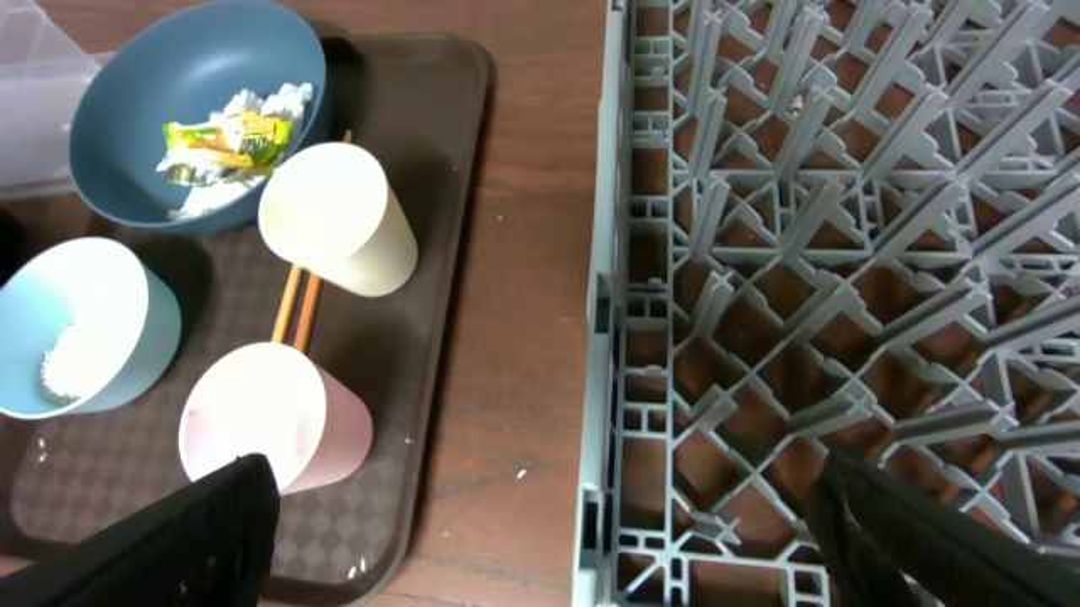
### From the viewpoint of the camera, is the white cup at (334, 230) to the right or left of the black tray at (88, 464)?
Right.

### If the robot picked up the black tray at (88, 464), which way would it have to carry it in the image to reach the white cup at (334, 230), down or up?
Up.

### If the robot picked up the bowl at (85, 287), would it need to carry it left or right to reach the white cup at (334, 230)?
Right.

